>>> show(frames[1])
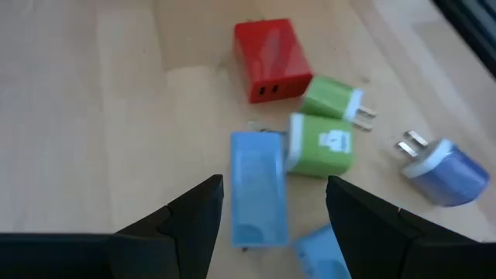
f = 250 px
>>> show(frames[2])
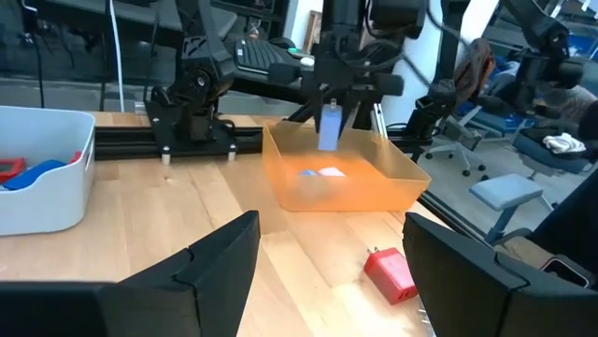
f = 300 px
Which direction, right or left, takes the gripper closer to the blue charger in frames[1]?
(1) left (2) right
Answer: (2)
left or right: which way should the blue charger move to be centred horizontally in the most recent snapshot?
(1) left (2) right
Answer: (2)
